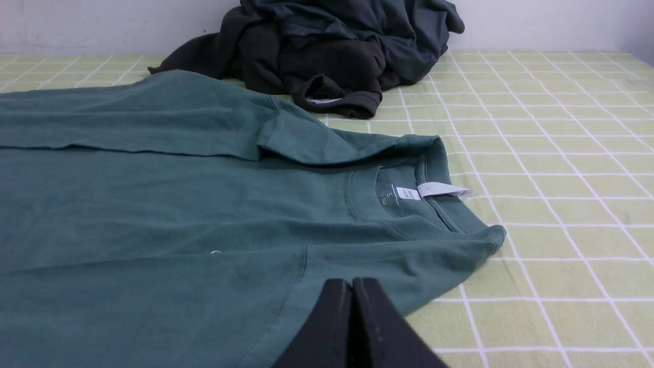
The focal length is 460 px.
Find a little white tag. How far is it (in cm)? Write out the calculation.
Position in the image: (432, 188)
Edges: (417, 189), (472, 192)
Span in the image = √((472 - 417)² + (192 - 189)²) = 55 px
Actual span ≈ 4.9 cm
Distance = focal length × actual span / span in the image = 460 × 4.9 / 55 = 41.0 cm
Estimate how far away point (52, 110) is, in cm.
51.0
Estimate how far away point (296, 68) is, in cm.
58.7
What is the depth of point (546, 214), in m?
0.400
